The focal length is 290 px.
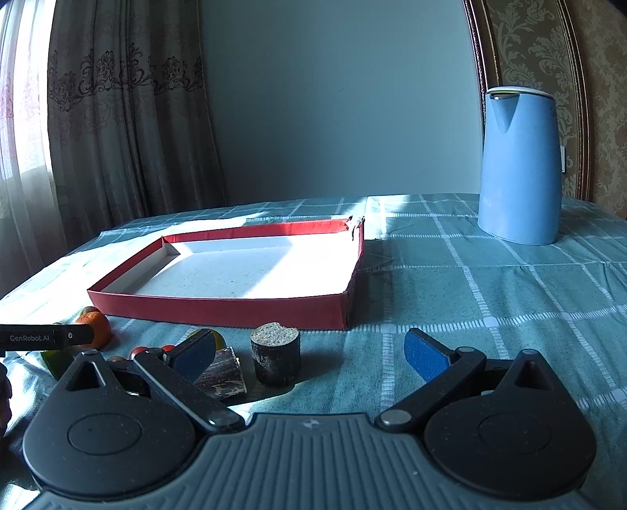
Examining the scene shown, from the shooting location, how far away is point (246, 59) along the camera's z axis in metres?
1.126

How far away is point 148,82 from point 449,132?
3.977 feet

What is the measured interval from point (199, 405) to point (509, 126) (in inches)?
17.80

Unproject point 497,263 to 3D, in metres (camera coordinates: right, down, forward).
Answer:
(0.226, 0.003, 0.301)

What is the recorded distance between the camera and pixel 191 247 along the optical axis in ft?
1.454

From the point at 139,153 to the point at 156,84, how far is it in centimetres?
36.0

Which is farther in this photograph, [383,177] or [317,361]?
[383,177]

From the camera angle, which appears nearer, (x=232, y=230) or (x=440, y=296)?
(x=440, y=296)

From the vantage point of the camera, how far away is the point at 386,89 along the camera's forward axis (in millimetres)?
957

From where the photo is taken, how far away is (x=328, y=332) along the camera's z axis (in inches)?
9.46

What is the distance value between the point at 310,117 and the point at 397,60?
1.438 ft

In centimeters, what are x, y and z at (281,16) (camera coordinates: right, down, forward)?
(-12.8, -110.0, 97.8)

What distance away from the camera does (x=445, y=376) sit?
0.072 m

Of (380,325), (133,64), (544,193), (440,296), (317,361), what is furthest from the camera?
(133,64)

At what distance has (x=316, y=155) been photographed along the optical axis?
1.192m

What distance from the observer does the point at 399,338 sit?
219 mm

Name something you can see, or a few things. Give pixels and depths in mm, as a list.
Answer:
- box [235,310]: 243 mm
- dark chunk [223,375]: 171 mm

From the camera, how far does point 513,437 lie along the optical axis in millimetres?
41
